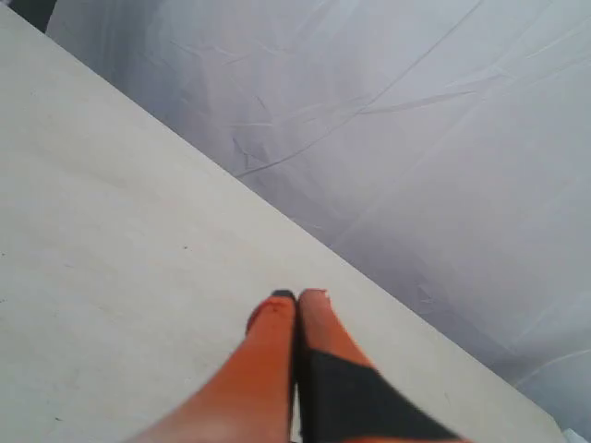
Q: which of point (13, 314) and point (319, 212) does the camera see from farther away
A: Point (319, 212)
Q: Let me know the depth of point (494, 313). Answer in millimetres.
A: 1024 mm
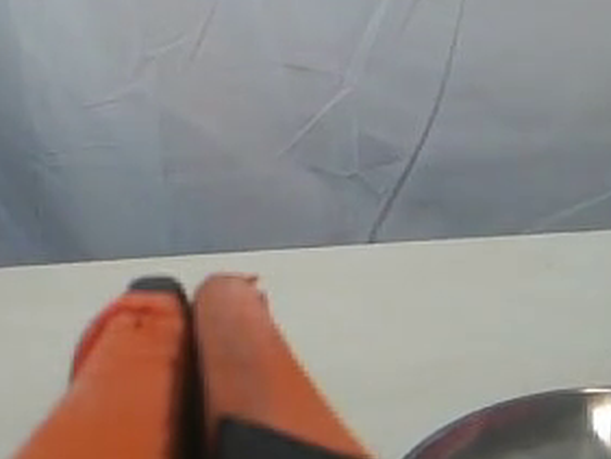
Q: which of point (475, 14) and point (188, 266) does the camera see from farther away
A: Point (475, 14)
Q: Let me know the depth of point (475, 383). Answer in millimetres.
A: 586 mm
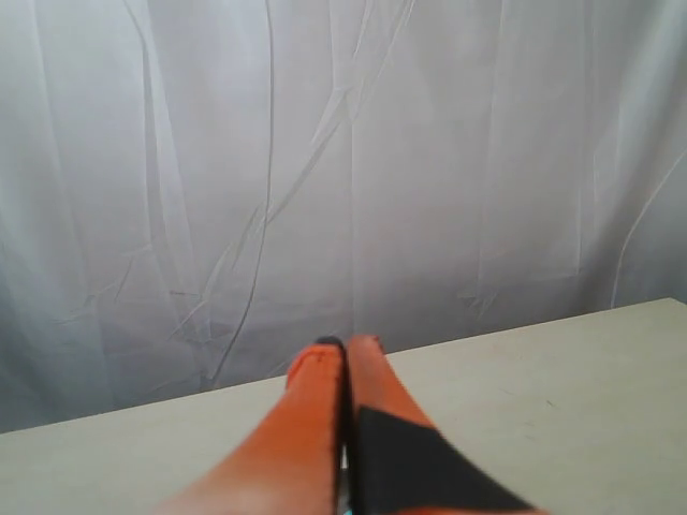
Q: which of point (234, 398) and point (484, 206) does the camera see from farther away
A: Point (484, 206)
Q: Let me know the depth of point (220, 182). Answer in millimetres.
A: 778 mm
